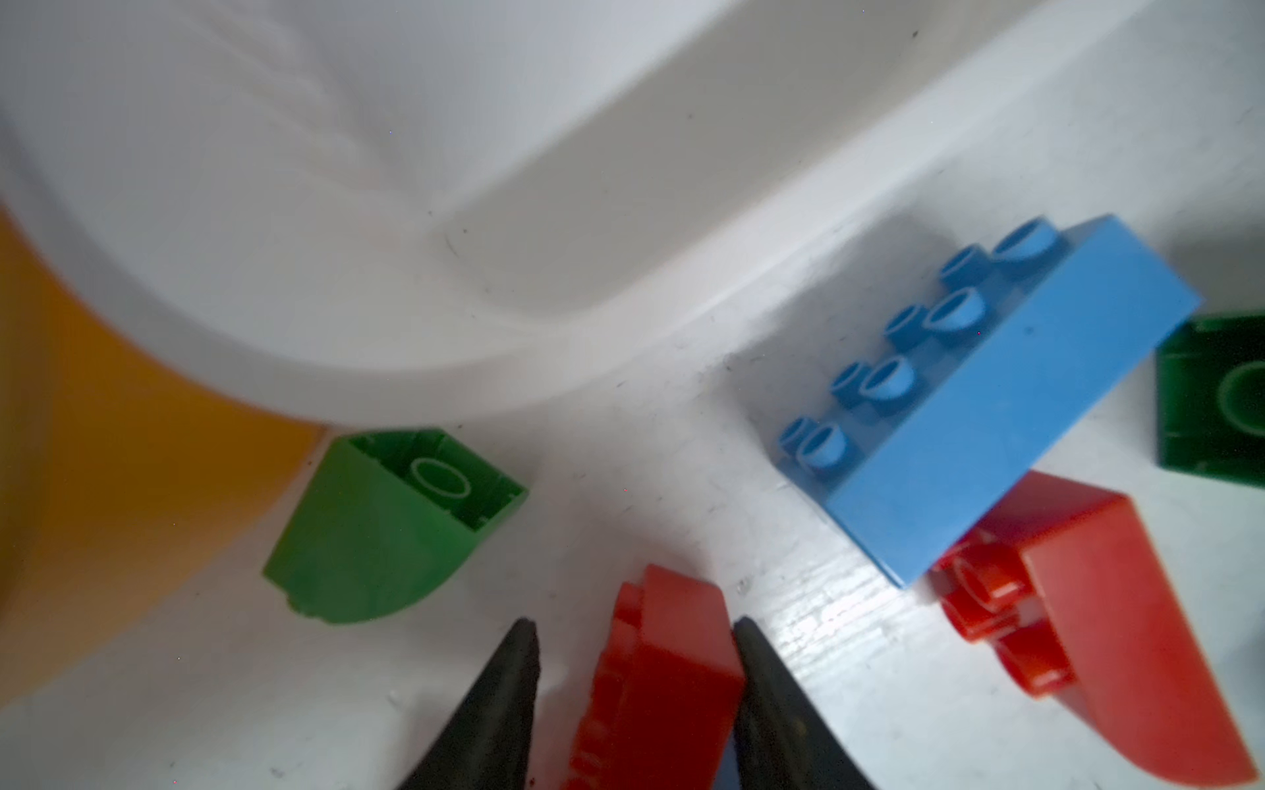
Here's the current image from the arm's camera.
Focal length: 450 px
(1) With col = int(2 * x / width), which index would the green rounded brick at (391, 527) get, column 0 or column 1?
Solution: column 0
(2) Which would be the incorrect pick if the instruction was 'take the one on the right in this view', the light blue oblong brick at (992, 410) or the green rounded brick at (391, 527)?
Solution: the green rounded brick
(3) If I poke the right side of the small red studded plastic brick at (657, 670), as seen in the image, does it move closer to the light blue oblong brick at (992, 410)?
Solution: no
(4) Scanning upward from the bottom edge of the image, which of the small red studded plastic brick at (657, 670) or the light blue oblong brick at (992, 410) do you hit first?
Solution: the small red studded plastic brick
